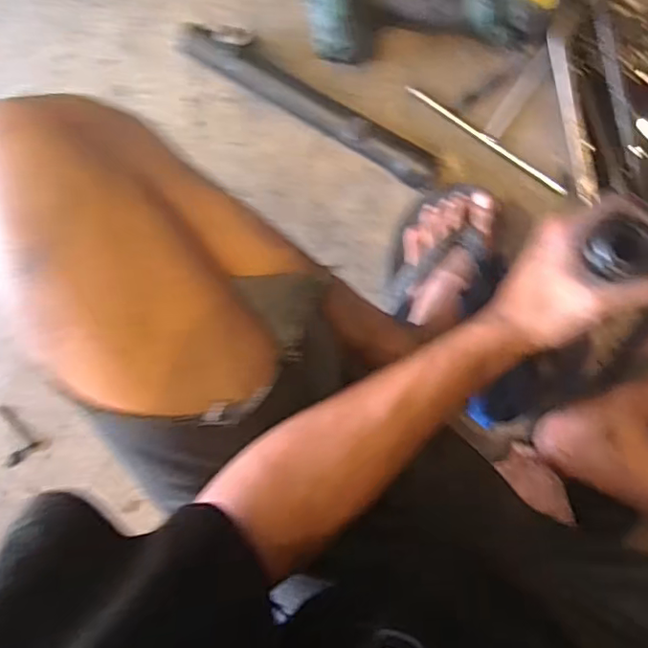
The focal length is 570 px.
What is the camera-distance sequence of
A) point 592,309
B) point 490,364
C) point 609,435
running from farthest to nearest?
point 609,435
point 490,364
point 592,309

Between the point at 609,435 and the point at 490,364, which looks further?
the point at 609,435

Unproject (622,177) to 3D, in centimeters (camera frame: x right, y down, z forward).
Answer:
(32.4, -15.9, 56.1)

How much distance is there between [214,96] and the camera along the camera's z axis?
0.633 metres

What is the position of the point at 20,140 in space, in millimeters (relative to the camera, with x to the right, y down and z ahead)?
(-153, -97, 312)

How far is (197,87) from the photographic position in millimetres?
633

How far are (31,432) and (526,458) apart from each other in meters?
0.581

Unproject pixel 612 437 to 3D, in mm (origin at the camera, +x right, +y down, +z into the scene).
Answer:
(289, 112, 545)

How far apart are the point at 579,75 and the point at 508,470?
1.401 ft

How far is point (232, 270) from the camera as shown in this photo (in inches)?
15.21

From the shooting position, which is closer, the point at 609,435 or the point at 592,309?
the point at 592,309

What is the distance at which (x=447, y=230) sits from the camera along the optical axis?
23.14 inches

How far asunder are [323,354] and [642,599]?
275 millimetres

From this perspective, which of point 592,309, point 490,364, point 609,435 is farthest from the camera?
point 609,435

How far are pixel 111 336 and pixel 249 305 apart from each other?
0.281ft

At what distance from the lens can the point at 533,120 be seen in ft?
1.917

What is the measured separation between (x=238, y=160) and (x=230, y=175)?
0.020 m

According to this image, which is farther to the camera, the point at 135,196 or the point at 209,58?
the point at 209,58

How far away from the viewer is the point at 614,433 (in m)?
0.546

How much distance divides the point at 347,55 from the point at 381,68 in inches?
2.24

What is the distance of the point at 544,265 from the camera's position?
1.185ft

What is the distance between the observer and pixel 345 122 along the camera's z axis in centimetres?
58.0

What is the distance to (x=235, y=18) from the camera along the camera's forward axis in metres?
0.624
